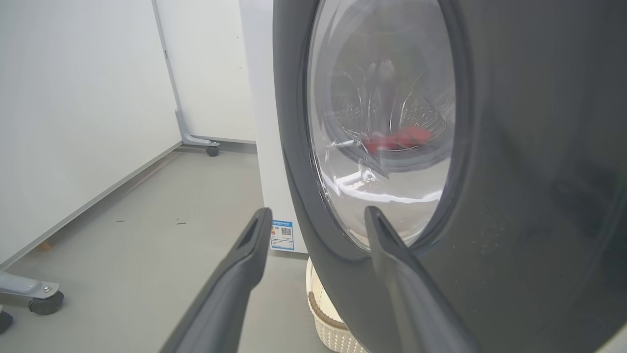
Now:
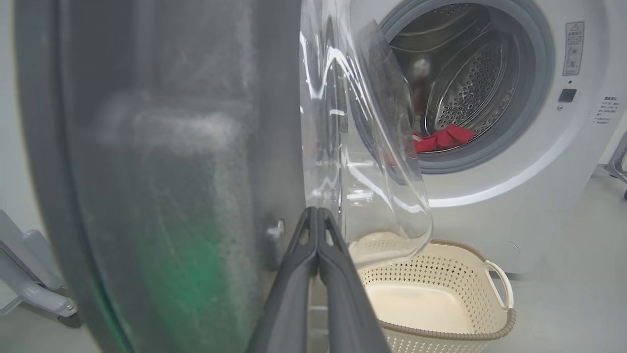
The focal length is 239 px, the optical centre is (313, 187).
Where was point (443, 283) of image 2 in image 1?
hidden
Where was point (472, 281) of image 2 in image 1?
hidden
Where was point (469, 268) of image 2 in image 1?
hidden
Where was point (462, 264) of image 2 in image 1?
hidden
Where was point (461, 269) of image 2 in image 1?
hidden
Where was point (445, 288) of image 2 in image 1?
hidden
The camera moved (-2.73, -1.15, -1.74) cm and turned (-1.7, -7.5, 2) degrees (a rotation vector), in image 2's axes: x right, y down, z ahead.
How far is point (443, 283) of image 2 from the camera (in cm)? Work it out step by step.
Same point in image 1: hidden, so can't triangulate
Depth by eye ≈ 52.2 cm
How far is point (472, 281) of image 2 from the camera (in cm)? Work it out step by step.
Same point in image 1: hidden, so can't triangulate
Depth by eye ≈ 46.5 cm
